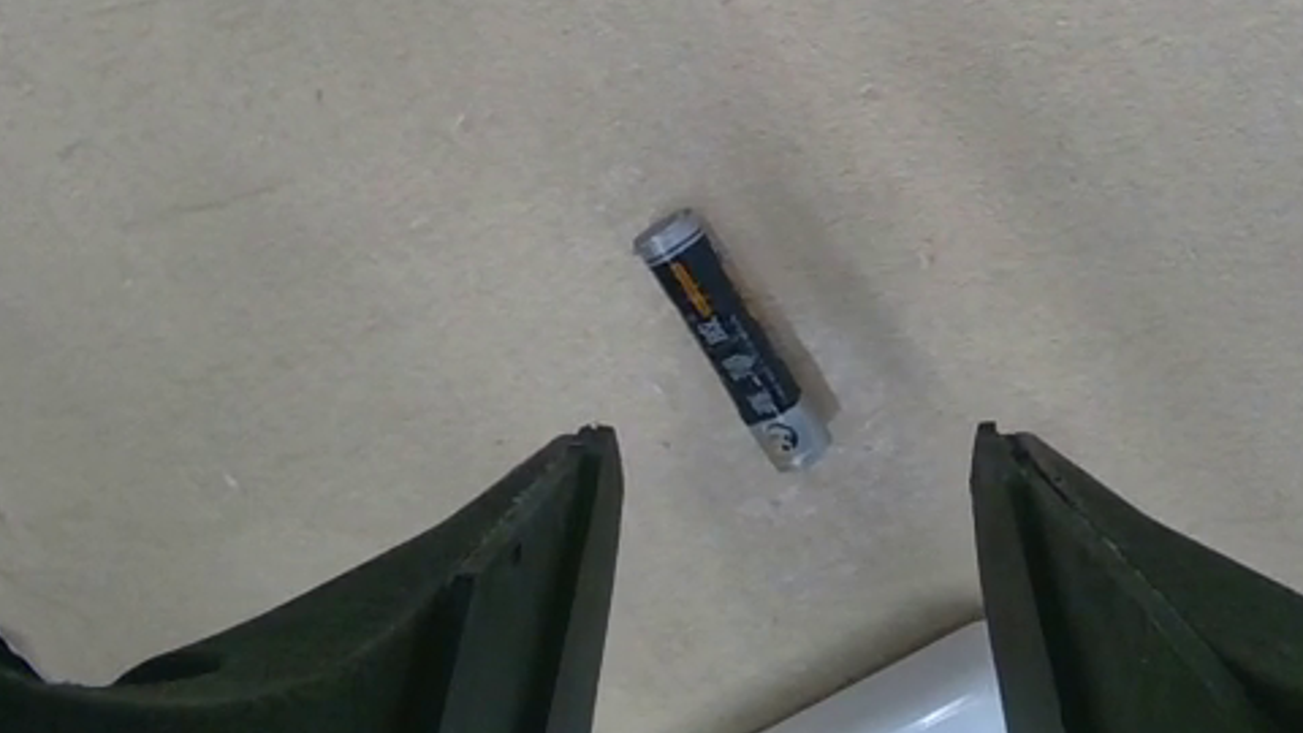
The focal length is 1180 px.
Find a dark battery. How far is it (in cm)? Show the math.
Location: (674, 242)
Edge pixels: (660, 224), (811, 462)
Size in pixels = sqrt((811 - 660)^2 + (462 - 224)^2) = 282 px
Physical size ≈ 4.5 cm
Distance from the camera = focal length * physical size / size in pixels = 1180 * 4.5 / 282 = 18.8 cm
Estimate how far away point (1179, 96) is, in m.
0.164
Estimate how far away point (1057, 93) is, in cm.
16.6
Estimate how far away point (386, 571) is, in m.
0.091
